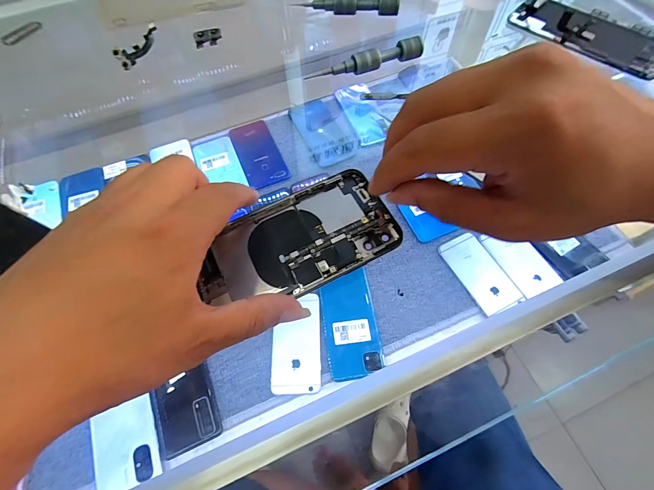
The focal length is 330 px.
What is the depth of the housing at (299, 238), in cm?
22.2
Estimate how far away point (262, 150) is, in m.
0.605
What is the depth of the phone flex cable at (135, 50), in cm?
31.5
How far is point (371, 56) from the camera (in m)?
0.282
